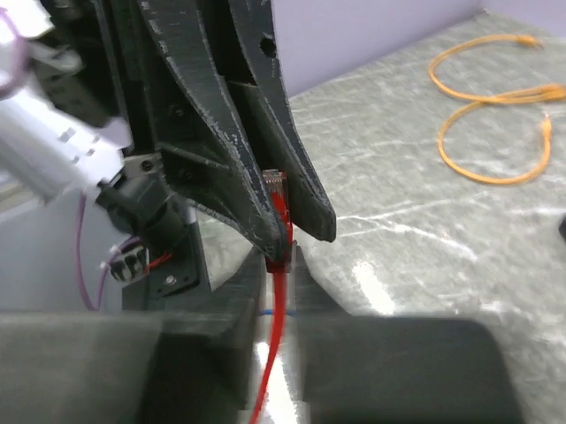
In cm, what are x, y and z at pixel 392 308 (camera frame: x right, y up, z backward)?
(11.3, -10.9, -38.3)

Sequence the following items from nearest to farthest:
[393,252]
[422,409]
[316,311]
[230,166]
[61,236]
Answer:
[422,409] < [316,311] < [230,166] < [393,252] < [61,236]

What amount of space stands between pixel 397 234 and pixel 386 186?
0.08 m

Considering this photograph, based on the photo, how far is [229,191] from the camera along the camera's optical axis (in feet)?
0.46

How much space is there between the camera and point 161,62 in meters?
0.14

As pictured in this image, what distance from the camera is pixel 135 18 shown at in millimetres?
133

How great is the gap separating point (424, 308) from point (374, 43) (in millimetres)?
592

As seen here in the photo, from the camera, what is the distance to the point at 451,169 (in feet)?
1.59

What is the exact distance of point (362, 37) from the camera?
724mm

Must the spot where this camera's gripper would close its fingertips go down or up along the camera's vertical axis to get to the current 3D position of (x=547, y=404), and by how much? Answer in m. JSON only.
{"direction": "down", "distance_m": 0.147}

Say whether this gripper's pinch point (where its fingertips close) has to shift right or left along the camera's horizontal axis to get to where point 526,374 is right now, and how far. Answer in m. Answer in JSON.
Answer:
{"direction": "right", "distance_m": 0.026}

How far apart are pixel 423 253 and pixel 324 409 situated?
0.41 meters

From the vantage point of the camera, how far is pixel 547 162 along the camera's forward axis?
0.45 metres

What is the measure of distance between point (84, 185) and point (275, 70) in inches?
13.98

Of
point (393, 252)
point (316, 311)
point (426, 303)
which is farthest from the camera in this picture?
point (393, 252)

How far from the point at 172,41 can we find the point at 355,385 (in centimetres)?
13.0

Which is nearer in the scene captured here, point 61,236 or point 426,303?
point 426,303

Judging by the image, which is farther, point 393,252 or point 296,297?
point 393,252

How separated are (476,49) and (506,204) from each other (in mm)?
376

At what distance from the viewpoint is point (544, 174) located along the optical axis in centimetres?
43.8

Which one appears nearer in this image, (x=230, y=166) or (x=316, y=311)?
(x=316, y=311)

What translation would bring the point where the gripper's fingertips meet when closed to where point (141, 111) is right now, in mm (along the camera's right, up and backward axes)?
(-64, 64, -12)

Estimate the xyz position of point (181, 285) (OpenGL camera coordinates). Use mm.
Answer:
(-146, -103, -471)

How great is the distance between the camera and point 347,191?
0.51m

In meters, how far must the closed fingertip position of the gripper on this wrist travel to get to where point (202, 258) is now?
0.37

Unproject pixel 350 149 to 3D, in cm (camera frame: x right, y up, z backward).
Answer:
(9.9, 9.8, -56.4)

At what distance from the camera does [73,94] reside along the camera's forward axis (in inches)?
9.30
